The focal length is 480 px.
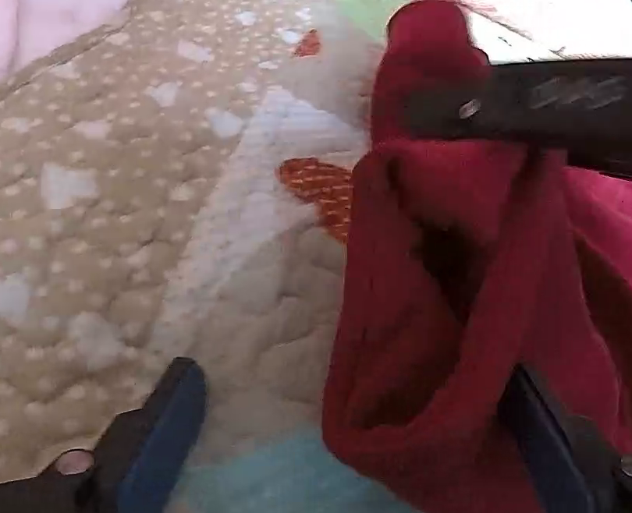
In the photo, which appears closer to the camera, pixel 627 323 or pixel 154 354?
pixel 154 354

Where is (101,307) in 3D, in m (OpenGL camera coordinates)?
(-0.053, -0.013, -0.110)

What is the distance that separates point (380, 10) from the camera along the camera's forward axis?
0.906 ft

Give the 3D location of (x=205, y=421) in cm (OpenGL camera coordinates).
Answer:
(-2.6, -3.9, -10.7)

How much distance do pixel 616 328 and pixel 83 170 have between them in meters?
0.186

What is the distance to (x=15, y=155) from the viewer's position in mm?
116

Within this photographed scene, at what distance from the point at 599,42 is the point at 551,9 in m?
0.081

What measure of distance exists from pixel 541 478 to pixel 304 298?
82mm

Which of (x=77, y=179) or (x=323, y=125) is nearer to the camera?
(x=77, y=179)

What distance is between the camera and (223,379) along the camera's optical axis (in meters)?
0.115

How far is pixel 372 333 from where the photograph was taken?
0.113 metres

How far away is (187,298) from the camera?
12.2cm

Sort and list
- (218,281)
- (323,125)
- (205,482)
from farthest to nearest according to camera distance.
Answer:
(323,125) → (218,281) → (205,482)

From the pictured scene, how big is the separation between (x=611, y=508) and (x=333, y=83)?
0.199 metres

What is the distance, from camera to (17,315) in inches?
3.82

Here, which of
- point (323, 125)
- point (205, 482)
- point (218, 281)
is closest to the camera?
point (205, 482)

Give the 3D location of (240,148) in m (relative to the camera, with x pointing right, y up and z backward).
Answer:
(-0.026, 0.037, -0.162)

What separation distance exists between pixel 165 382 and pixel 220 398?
1.9cm

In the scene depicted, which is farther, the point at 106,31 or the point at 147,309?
the point at 106,31

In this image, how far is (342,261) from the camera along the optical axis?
0.501ft

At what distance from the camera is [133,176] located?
0.135 m

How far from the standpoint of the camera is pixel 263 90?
187 mm

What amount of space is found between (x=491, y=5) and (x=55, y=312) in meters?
0.376
